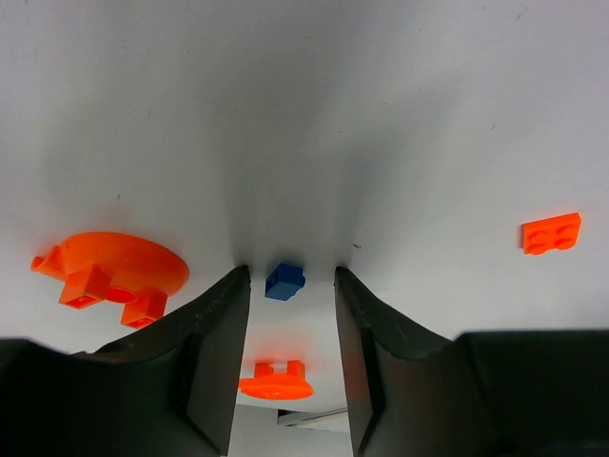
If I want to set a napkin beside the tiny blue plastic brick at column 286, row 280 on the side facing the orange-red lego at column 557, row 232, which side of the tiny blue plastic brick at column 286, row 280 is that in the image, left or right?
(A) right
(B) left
(A)
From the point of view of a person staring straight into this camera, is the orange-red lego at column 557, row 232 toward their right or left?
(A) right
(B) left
(B)
